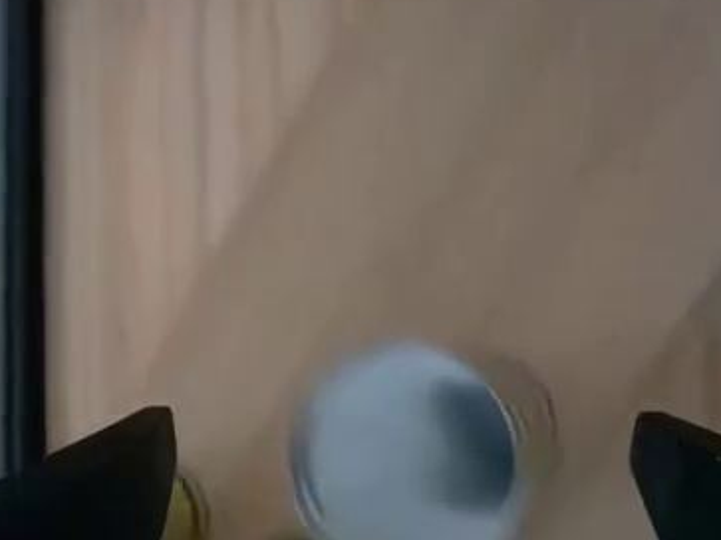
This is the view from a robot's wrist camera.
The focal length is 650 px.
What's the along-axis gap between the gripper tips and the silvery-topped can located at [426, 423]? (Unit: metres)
Approximately 0.062m.
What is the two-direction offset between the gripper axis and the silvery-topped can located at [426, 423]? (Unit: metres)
Right: 0.007m / down: 0.029m.
